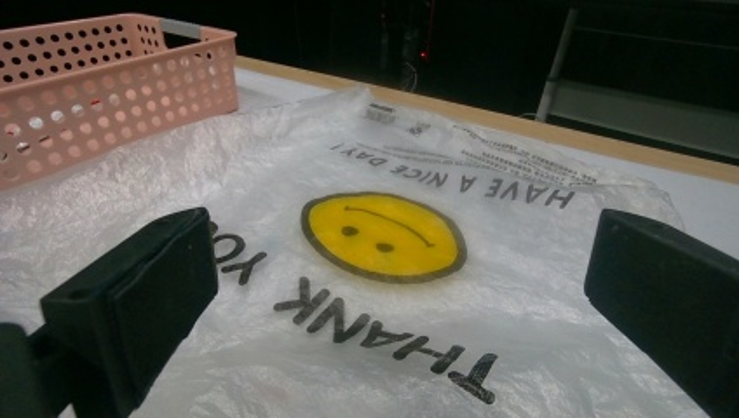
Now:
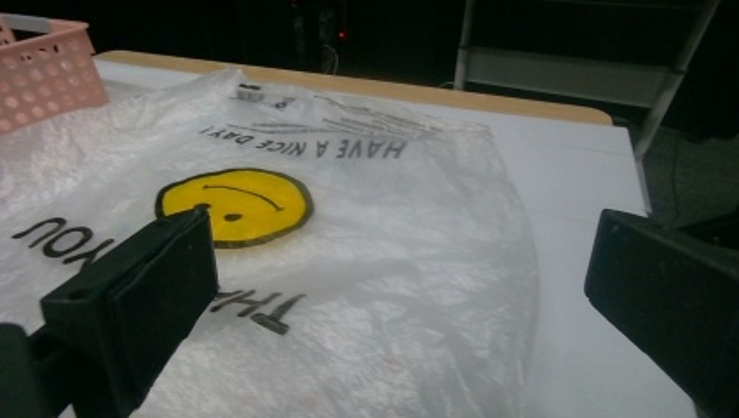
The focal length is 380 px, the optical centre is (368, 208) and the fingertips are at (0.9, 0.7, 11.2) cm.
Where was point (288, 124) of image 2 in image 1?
[428, 152]
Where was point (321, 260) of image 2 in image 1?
[487, 311]
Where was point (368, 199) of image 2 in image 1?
[526, 248]
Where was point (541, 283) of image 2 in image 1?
out of view
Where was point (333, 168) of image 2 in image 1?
[481, 206]
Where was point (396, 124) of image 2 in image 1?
[544, 167]
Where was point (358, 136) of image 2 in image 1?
[511, 177]
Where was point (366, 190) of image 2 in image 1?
[523, 237]
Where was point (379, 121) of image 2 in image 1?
[526, 161]
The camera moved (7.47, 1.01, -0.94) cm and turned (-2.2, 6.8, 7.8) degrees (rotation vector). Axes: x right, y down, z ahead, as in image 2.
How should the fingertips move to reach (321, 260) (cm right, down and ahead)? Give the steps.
In image 1: (487, 311)
Lens distortion: small
With the camera's turn undone = (487, 311) rotated by (2.2, -6.8, -7.8) degrees = (450, 279)
Parallax in x = 450 − 321 = 129 px
Pixels from centre = 450 − 368 = 82 px
Depth = (focal length × move right − pixels from centre × move ahead) ÷ parallax = (380 × 7.47 − 82 × (-0.94)) ÷ 129 = (2838.6 − (-77.08)) ÷ 129 = 2915.68 ÷ 129 = 22.6 cm
Right of the camera = (x − centre x) × depth ÷ focal length = (321 − 368) × 22.6 ÷ 380 = -2.8 cm
Down from the camera = (y − centre y) × depth ÷ focal length = (260 − 208) × 22.6 ÷ 380 = 3.1 cm
From the fingertips = (right, down, depth) − fingertips = (-2.8, 3.1, 22.6) − (0.9, 0.7, 11.2) = (-3.7, 2.4, 11.4) cm
Between the fingers? no
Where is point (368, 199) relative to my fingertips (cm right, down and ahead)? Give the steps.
In image 1: (526, 248)
Lens distortion: small
With the camera's turn undone = (526, 248) rotated by (2.2, -6.8, -7.8) degrees = (478, 214)
Parallax in x = 478 − 368 = 110 px
Pixels from centre = 478 − 368 = 110 px
Depth = (focal length × move right − pixels from centre × move ahead) ÷ parallax = (380 × 7.47 − 110 × (-0.94)) ÷ 110 = (2838.6 − (-103.4)) ÷ 110 = 2942 ÷ 110 = 26.7 cm
Right of the camera = (x − centre x) × depth ÷ focal length = (368 − 368) × 26.7 ÷ 380 = 0.0 cm
Down from the camera = (y − centre y) × depth ÷ focal length = (199 − 208) × 26.7 ÷ 380 = -0.6 cm
From the fingertips = (right, down, depth) − fingertips = (0.0, -0.6, 26.7) − (0.9, 0.7, 11.2) = (-0.9, -1.3, 15.5) cm
Between the fingers? no
